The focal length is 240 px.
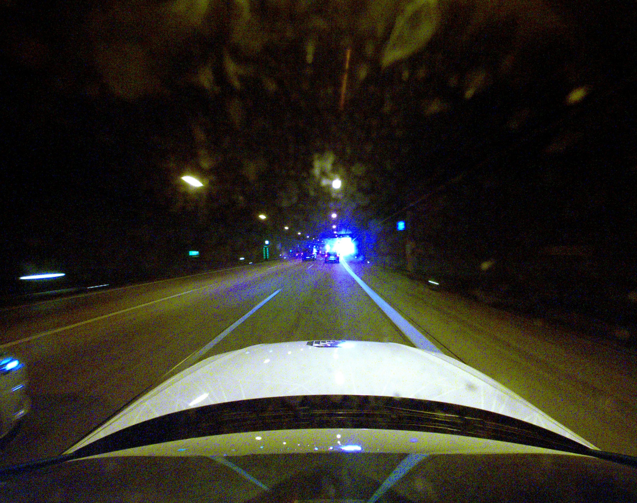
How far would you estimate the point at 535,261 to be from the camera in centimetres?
602

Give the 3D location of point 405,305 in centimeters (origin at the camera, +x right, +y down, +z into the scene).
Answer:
(225, 148, 650)

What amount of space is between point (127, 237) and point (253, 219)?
40.5ft

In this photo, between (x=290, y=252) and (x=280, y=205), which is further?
(x=290, y=252)

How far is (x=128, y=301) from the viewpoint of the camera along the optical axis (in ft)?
25.1

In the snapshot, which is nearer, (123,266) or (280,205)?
(123,266)

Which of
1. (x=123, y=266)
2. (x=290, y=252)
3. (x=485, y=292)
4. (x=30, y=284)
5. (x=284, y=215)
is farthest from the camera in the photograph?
(x=290, y=252)

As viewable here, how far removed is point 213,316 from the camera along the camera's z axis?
571 cm

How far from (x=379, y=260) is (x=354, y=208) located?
725 cm

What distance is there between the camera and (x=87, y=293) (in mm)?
9573

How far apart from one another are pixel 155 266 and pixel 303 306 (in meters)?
13.0

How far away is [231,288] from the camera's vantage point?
1010 cm

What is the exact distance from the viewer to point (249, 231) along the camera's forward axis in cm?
3198

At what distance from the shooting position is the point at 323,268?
2125cm

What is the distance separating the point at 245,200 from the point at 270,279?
5552mm

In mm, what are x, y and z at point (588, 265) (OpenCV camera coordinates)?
(5355, 314, 4814)

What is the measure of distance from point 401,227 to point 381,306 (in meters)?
10.6

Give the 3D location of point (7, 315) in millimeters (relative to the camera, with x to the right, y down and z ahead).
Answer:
(-8203, 1694, 6209)

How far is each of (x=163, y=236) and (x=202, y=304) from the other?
11.3 m

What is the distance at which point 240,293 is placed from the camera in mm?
8709

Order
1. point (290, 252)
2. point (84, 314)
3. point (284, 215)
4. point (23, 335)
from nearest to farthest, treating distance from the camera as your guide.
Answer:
point (23, 335) < point (84, 314) < point (284, 215) < point (290, 252)

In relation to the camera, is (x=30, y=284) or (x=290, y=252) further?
(x=290, y=252)

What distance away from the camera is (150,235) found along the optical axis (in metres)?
14.6
